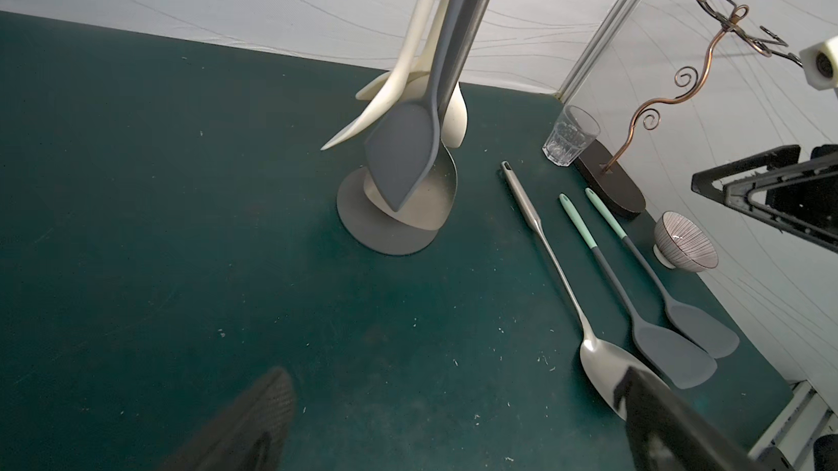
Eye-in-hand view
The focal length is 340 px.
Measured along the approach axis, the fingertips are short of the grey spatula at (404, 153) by 24.2 centimeters.
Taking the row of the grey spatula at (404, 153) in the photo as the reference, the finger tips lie below it.
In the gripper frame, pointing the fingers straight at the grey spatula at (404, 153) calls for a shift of 4.9 centimeters left and 2.5 centimeters down.
